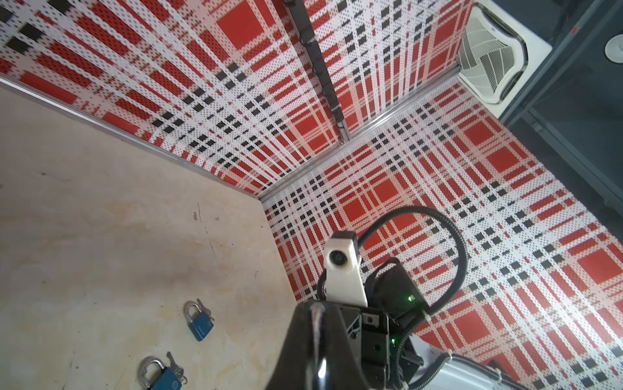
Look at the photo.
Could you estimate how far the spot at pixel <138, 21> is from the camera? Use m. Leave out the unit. 0.381
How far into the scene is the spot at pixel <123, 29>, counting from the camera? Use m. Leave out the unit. 0.381
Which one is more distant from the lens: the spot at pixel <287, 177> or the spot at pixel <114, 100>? spot at pixel <287, 177>
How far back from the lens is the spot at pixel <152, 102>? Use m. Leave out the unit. 0.502
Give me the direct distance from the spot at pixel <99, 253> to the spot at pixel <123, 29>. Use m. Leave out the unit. 0.354
